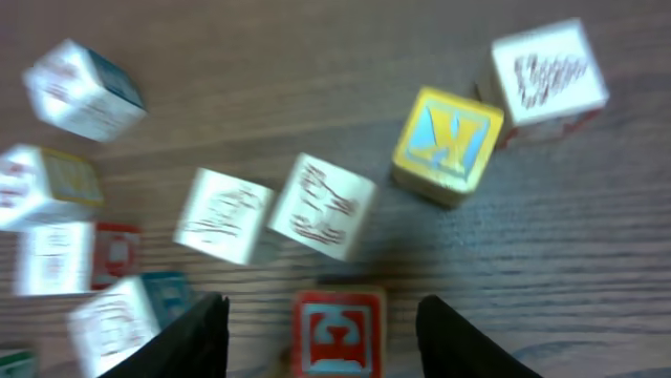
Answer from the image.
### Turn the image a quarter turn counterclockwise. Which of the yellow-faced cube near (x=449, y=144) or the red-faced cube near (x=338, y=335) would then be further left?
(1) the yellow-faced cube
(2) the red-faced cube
(1) the yellow-faced cube

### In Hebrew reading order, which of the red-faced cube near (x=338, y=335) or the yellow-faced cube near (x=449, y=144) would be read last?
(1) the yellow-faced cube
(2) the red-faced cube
(2) the red-faced cube

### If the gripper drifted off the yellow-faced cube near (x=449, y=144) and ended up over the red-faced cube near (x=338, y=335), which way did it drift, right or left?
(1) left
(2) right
(1) left

